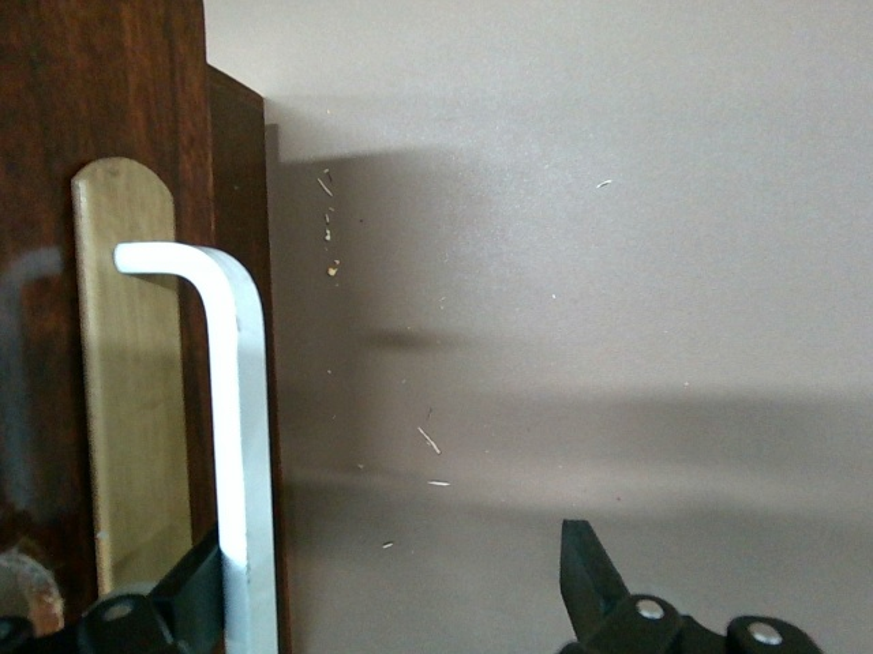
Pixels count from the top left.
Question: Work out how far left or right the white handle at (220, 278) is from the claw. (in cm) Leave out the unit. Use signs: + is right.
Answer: -4.0

